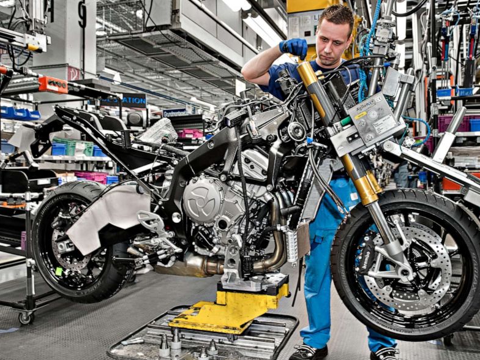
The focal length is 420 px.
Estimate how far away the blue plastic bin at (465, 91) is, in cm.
341.4
